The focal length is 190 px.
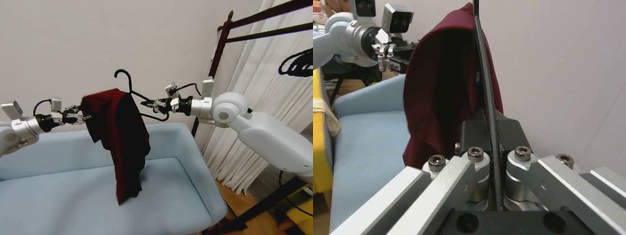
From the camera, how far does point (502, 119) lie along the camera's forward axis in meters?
0.164
